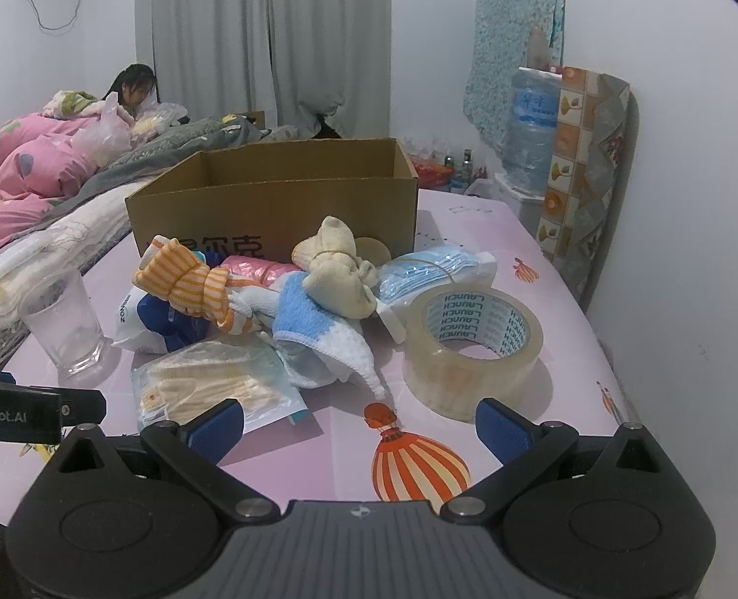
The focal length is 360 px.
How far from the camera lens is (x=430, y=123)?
236.1 cm

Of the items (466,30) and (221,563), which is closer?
(221,563)

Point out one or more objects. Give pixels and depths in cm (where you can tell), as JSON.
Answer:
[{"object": "open cardboard box", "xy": [276, 201], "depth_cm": 33.0}, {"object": "clear glass", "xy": [66, 323]}, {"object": "tape roll", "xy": [470, 342], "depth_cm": 29.6}, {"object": "cotton-swab bag", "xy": [207, 386], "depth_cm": 24.4}, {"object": "orange-striped sock roll", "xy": [187, 279], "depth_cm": 24.8}, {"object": "tissue pack", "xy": [138, 323], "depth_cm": 26.0}]

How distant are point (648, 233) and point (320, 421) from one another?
2.989 feet

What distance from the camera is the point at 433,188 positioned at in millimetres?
2092

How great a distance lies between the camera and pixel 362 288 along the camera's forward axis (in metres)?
0.27

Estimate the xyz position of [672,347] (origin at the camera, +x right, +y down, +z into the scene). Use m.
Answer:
(0.703, 0.101, 0.618)

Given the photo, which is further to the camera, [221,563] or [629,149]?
[629,149]

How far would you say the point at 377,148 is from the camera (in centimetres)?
49.0

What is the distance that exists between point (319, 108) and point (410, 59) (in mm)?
959

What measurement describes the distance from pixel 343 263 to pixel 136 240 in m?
0.27

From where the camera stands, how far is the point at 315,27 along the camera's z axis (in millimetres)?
2244

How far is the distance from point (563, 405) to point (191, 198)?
1.266 feet

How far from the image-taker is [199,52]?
2.25 metres

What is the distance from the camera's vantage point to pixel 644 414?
2.275ft

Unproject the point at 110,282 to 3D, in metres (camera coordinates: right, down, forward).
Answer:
(-0.327, -0.025, 0.378)

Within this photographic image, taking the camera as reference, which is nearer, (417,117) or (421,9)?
(421,9)

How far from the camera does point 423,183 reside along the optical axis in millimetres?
2046
